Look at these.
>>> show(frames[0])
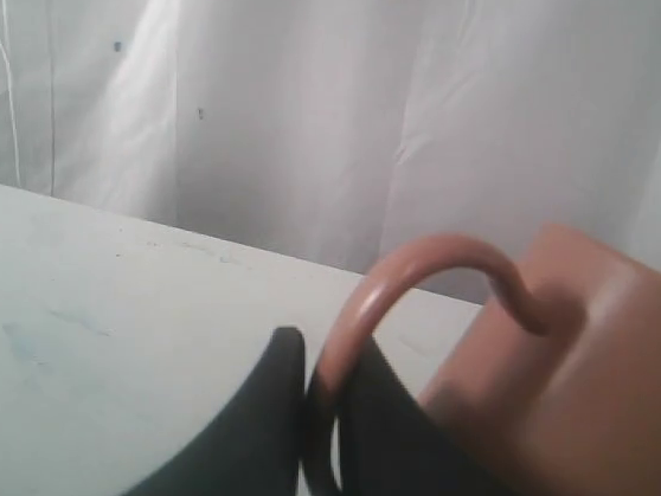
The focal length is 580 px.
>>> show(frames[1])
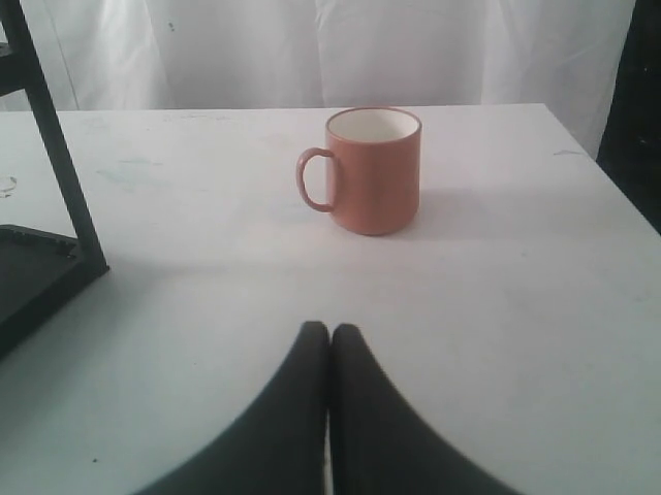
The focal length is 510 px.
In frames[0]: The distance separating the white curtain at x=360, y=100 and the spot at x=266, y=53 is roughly 4.2 inches.
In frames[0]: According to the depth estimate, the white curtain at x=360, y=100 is 22.9 inches from the camera.
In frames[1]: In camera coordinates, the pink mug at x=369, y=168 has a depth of 16.3 inches.
